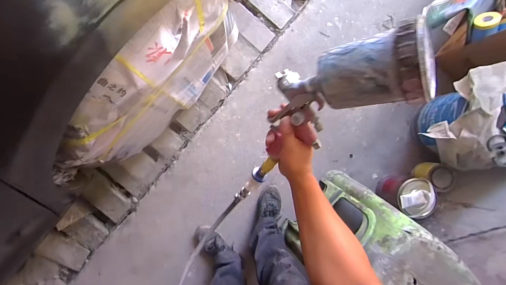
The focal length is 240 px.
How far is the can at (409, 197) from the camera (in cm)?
99.4
